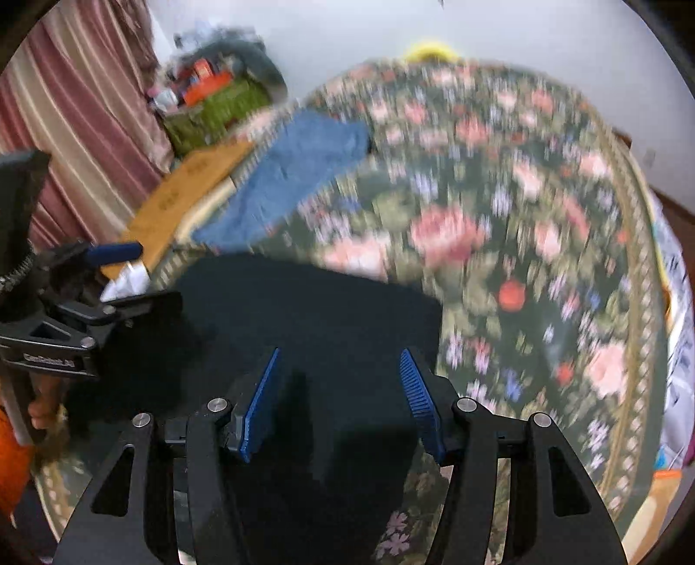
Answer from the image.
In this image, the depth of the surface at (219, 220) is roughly 423 mm.
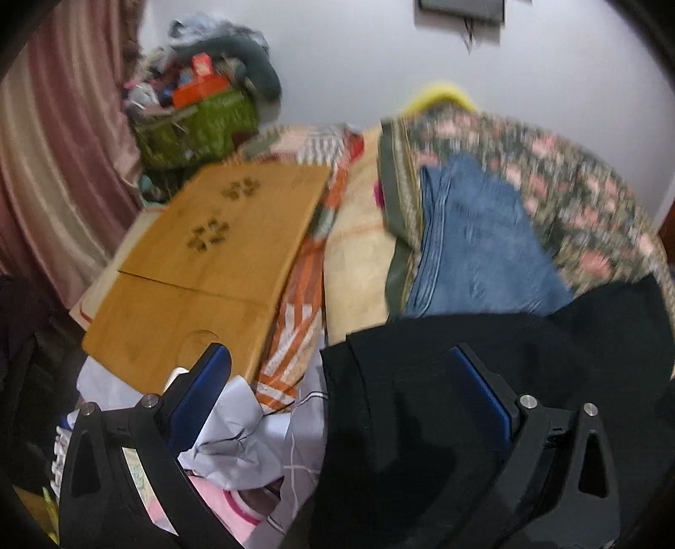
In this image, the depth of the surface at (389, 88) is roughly 1036 mm.
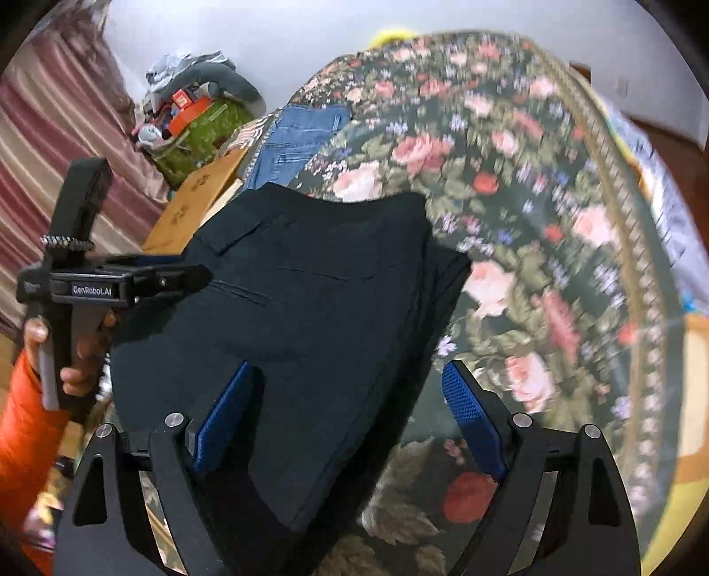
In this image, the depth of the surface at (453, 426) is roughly 109 mm.
